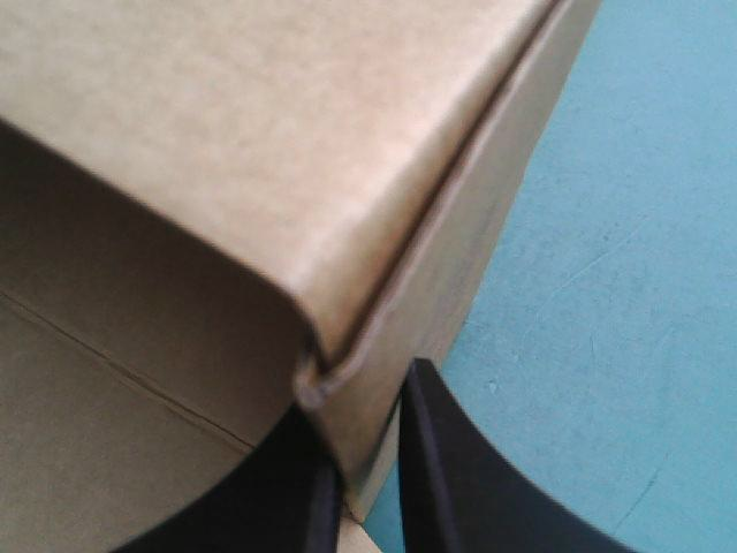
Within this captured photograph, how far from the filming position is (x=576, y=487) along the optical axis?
220 mm

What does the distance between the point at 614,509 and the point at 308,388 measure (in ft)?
0.642

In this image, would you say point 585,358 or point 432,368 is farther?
point 585,358

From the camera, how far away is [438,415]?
0.094 meters

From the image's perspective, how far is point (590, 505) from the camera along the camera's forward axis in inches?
8.54

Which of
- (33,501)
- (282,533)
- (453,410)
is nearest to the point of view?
(282,533)

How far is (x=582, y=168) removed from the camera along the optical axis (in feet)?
0.943

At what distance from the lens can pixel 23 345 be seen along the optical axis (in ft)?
0.797

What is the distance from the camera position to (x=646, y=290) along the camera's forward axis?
25.7cm

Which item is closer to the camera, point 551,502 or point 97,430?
point 551,502

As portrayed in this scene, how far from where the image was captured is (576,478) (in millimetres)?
221

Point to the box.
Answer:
(264, 149)

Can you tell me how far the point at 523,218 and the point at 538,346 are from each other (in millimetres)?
64

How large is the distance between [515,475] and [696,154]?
0.271 meters

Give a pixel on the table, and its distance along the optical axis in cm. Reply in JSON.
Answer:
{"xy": [623, 288], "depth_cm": 25.8}

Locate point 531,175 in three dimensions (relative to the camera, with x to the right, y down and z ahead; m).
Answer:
(0.082, -0.037, 0.285)

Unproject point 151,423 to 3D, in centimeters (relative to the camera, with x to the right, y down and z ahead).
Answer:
(-8.6, 6.9, 22.9)

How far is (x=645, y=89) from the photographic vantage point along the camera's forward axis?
0.311 meters
